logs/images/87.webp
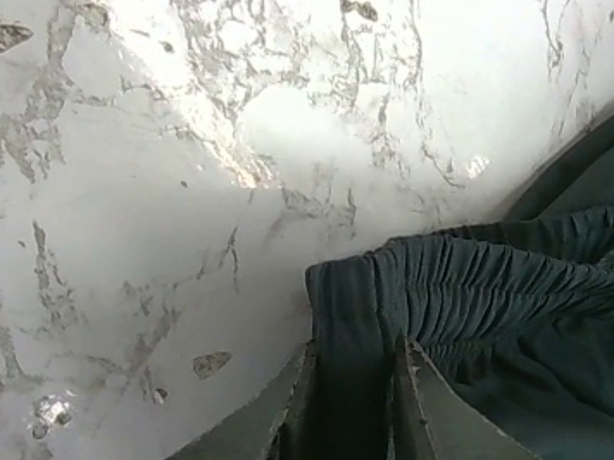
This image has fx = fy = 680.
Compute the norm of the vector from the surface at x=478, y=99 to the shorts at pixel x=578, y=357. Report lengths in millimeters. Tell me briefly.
roughly 99 millimetres
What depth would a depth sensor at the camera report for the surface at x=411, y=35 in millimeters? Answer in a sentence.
The camera is 195 millimetres from the surface at x=411, y=35.
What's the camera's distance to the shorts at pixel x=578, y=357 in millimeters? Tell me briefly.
Maybe 233 millimetres.
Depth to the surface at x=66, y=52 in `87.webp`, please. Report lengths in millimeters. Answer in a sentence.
Its depth is about 146 millimetres.
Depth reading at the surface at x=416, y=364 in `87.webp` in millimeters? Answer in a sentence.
That's 125 millimetres.
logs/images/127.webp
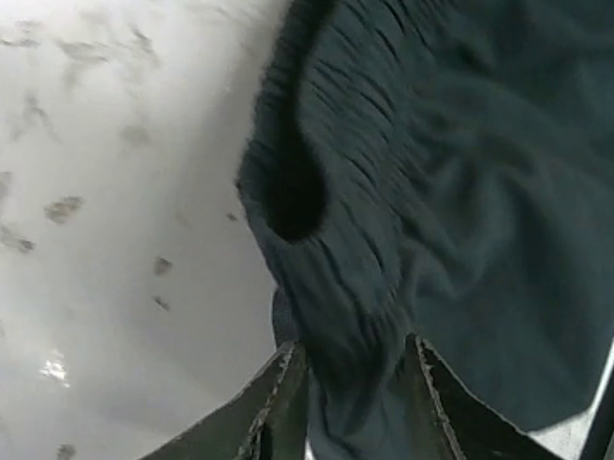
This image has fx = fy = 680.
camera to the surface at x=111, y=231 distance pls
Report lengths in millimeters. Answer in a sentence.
It's roughly 216 millimetres from the lens.
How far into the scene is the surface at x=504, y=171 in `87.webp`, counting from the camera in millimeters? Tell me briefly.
About 229 millimetres.
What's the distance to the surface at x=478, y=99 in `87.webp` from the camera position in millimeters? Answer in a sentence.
The camera is 215 millimetres from the surface at x=478, y=99 in `87.webp`.
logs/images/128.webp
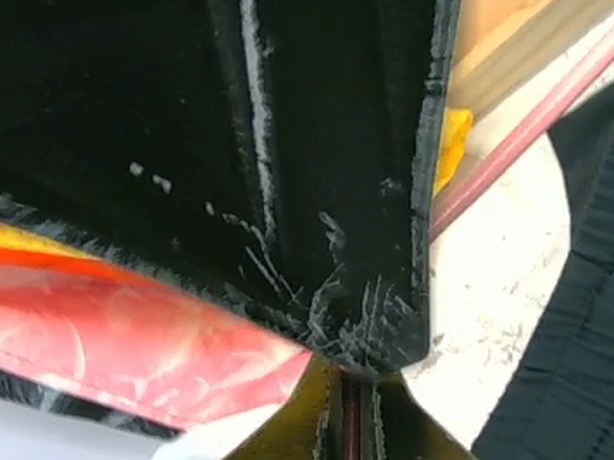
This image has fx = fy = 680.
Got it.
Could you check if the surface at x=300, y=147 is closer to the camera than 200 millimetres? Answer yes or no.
Yes
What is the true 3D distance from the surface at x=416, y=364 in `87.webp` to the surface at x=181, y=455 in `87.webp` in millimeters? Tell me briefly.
About 54 millimetres apart.
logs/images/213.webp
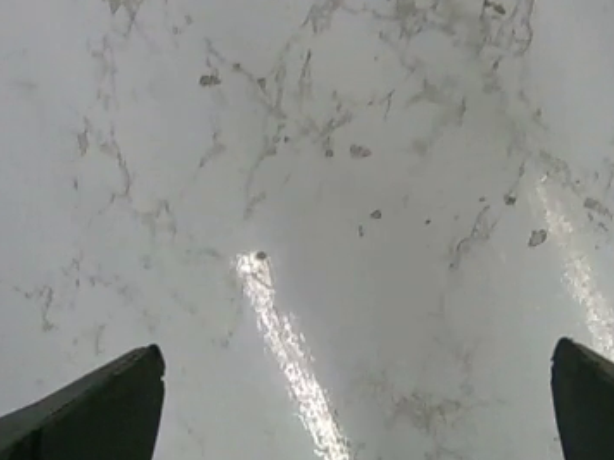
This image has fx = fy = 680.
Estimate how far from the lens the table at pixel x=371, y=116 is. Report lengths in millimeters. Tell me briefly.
354 millimetres or so.
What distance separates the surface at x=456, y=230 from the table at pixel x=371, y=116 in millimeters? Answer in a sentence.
That's roughly 74 millimetres.
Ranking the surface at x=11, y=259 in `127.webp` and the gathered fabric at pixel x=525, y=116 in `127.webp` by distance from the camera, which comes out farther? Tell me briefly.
Looks like the gathered fabric at pixel x=525, y=116 in `127.webp`.
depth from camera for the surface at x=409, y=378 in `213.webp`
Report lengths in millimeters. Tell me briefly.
Maybe 357 millimetres.
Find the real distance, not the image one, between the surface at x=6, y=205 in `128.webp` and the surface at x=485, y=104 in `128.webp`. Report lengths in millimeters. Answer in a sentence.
They're about 507 millimetres apart.
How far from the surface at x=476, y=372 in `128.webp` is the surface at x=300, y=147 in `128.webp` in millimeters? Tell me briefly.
Best guess: 451 millimetres.
